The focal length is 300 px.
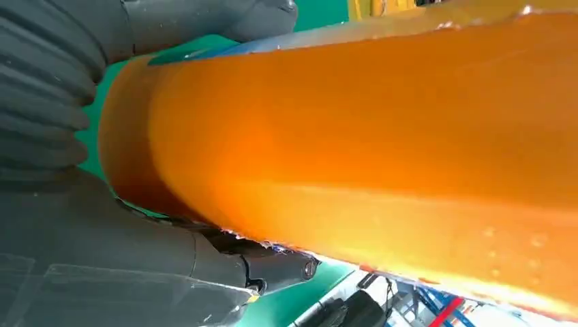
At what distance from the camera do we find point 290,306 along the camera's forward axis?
2.185 ft

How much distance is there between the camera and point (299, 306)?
697 mm
